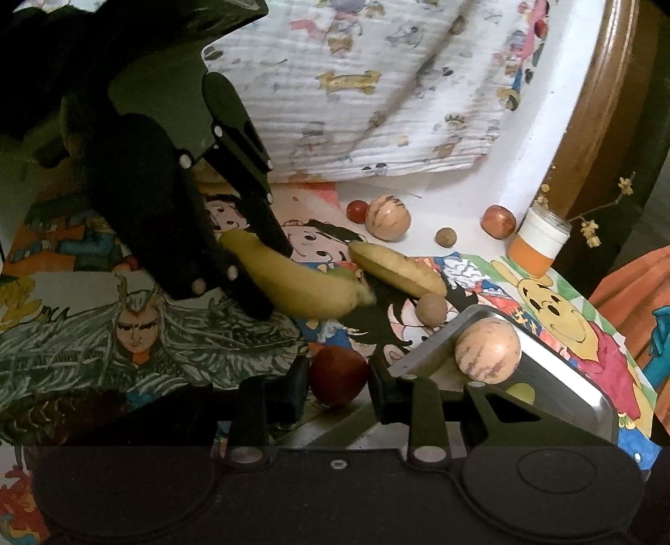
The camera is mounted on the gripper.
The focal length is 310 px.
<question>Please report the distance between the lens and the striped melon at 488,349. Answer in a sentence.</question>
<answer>The scene depth at the striped melon at 488,349 is 20.8 centimeters.</answer>
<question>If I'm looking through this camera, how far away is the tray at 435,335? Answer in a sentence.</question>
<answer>The picture puts the tray at 435,335 at a depth of 24.0 centimeters.</answer>
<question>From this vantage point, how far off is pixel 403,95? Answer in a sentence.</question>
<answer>From the lens, pixel 403,95 is about 33.1 centimeters away.</answer>
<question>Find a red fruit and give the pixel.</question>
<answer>336,375</answer>
